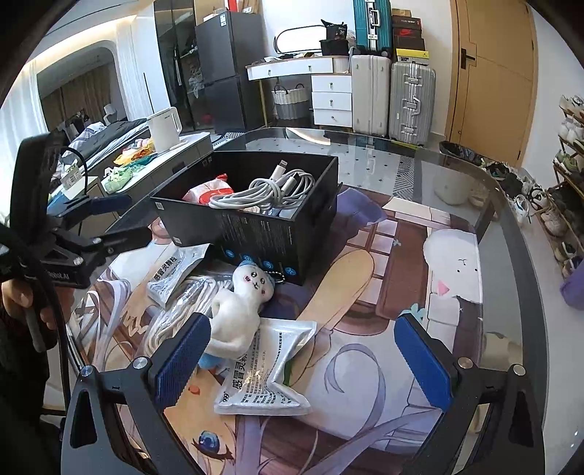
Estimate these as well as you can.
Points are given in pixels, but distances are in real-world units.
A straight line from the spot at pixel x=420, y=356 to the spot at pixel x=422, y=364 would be 0.004 metres long.
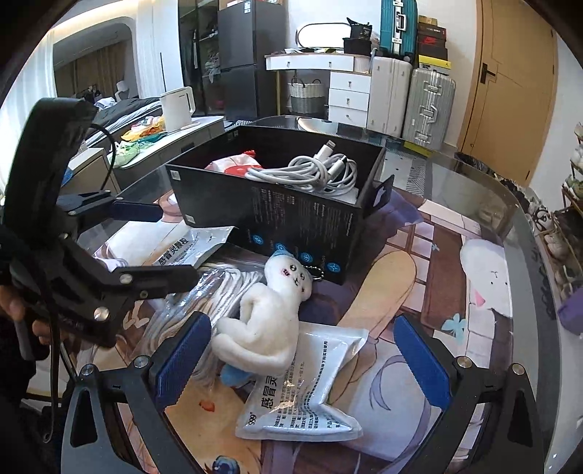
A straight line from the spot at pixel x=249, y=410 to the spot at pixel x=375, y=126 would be 1.959 metres long.
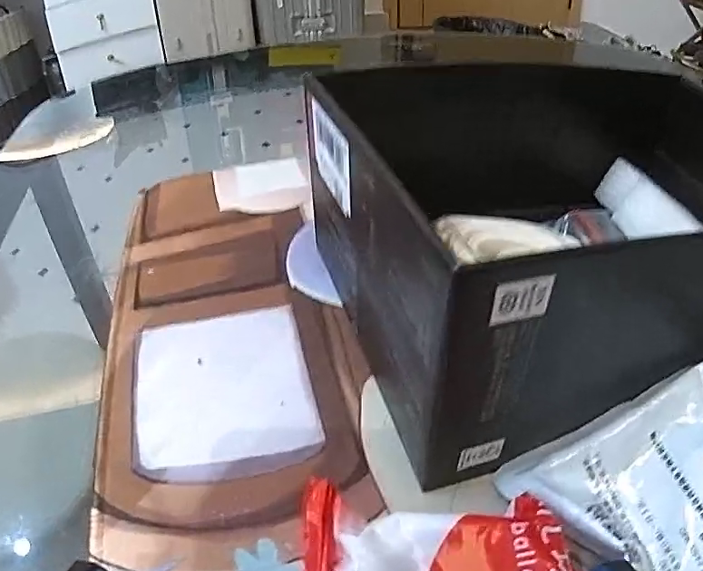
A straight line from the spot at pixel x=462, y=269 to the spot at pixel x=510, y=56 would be 0.477 metres long.
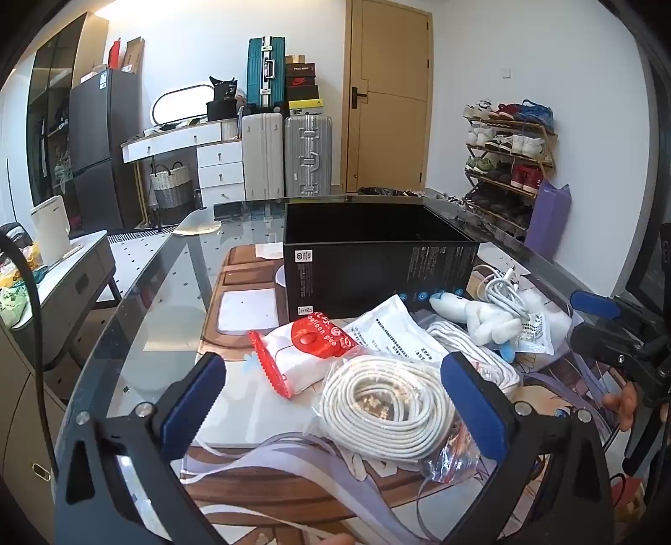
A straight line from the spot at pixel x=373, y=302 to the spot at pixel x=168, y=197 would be 2.016 metres long.
